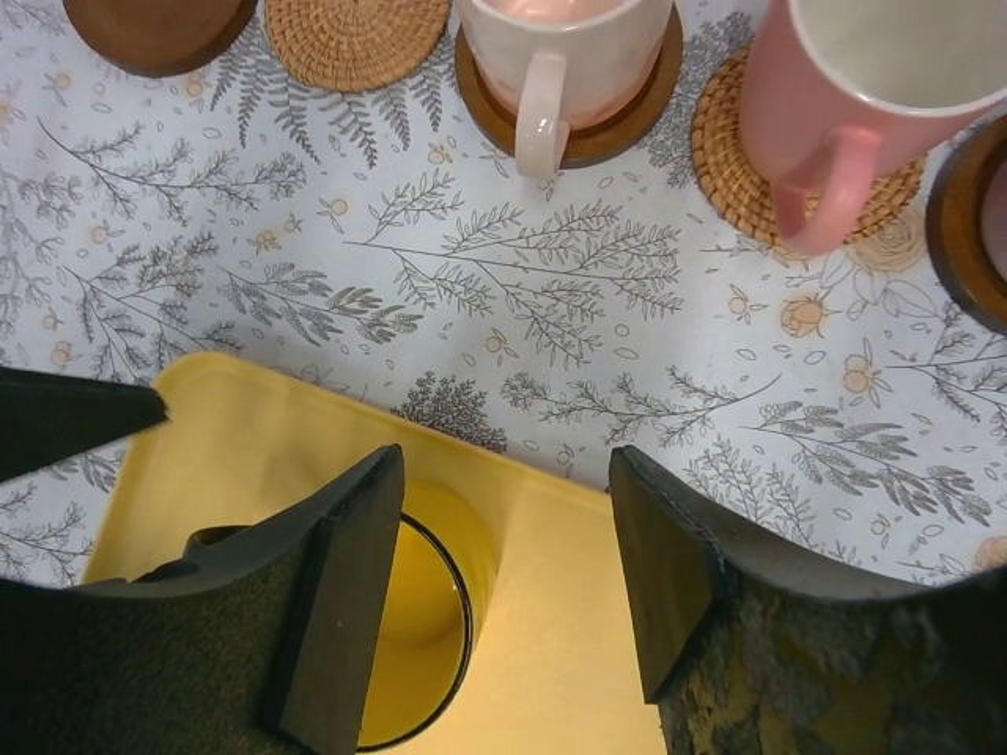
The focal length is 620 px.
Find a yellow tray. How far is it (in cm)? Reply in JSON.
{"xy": [254, 439], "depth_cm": 31.0}
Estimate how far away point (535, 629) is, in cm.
29.0
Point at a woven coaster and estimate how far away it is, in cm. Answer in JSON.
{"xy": [343, 46], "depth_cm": 31.1}
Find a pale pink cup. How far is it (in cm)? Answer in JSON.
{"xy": [883, 66], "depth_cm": 25.7}
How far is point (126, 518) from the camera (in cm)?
31.2
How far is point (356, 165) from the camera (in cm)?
31.3
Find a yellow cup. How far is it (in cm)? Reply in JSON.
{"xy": [420, 593], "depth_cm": 29.4}
